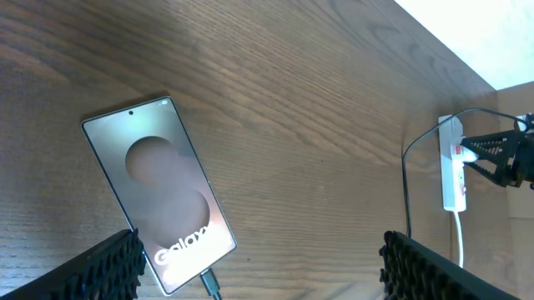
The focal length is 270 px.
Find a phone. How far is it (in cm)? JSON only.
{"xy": [138, 137], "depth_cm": 23.4}
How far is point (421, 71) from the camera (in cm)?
59.5
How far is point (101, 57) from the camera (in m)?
0.232
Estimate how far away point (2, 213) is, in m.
0.185
